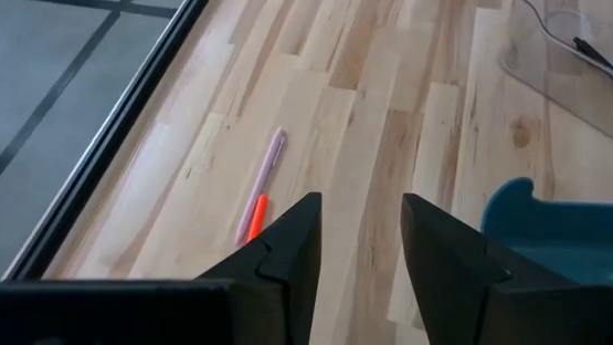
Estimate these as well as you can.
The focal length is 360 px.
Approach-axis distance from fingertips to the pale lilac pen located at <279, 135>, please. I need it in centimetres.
31.2 centimetres
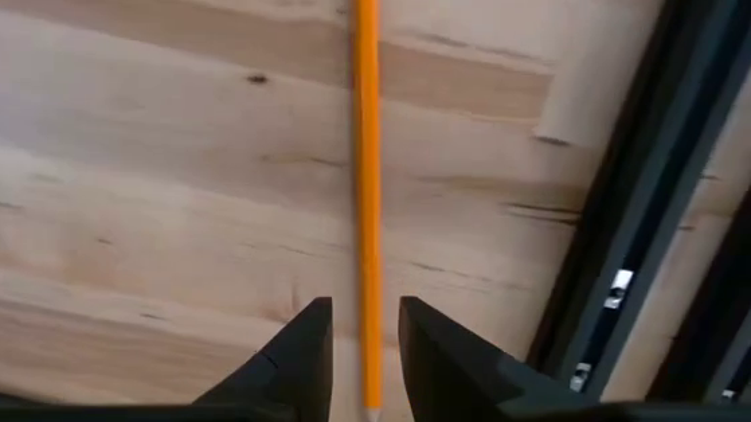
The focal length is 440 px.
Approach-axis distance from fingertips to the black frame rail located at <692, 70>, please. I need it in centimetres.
5.5 centimetres
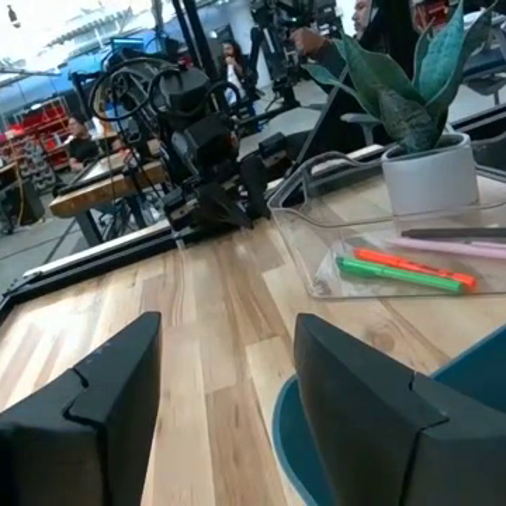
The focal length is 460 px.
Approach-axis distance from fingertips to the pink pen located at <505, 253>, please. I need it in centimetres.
29.3 centimetres
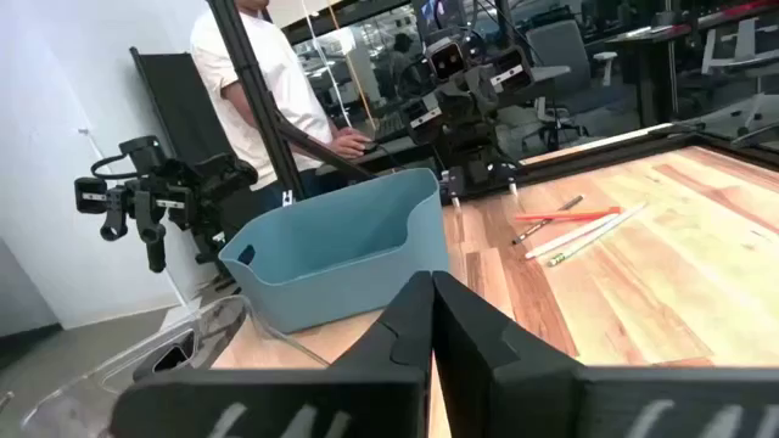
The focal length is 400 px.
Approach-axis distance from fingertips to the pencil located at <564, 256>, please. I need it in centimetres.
33.2 centimetres
